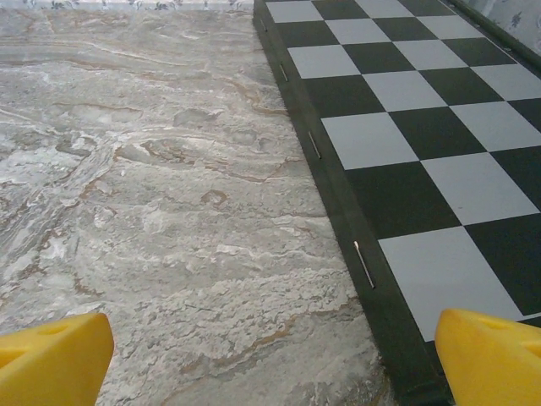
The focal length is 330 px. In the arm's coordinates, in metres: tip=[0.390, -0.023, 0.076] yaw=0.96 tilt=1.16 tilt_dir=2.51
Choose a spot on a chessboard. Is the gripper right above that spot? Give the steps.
Chessboard: at (423, 127)
Where the gripper would land: (269, 379)
Gap right in the picture ≈ 0.084 m
Gap up in the picture ≈ 0.115 m
Picture right, in the arm's axes = (cos(yaw), sin(yaw)) = (cos(0.96), sin(0.96)) = (0.574, 0.819)
Picture up, in the arm's axes = (-sin(yaw), cos(yaw)) = (-0.819, 0.574)
Move = gap right × picture right + gap up × picture up = 0.084 × (0.574, 0.819) + 0.115 × (-0.819, 0.574) = (-0.046, 0.135) m
Goal = tip + move = (0.390, -0.023) + (-0.046, 0.135) = (0.344, 0.112) m
Length of the move = √((-0.046)² + 0.135²) = 0.143 m
Lined up (within 0.02 m)? 0.143 ≥ 0.02, so no
